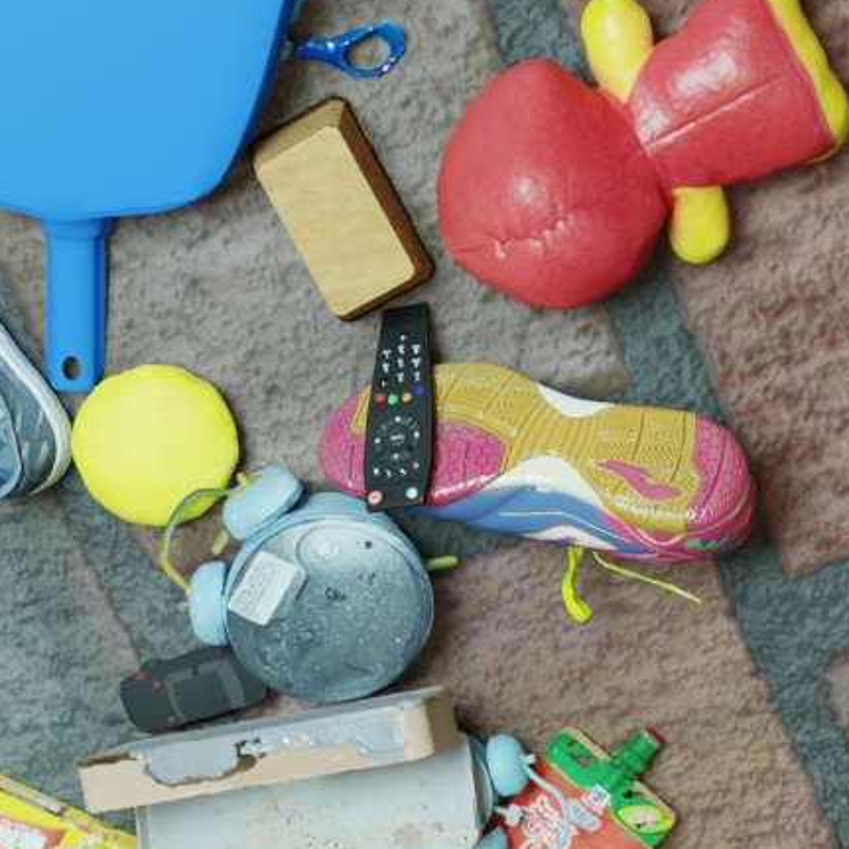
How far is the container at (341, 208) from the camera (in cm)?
96.5
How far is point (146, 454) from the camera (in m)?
1.002
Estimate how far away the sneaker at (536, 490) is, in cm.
99.1
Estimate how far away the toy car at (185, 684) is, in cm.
106.9
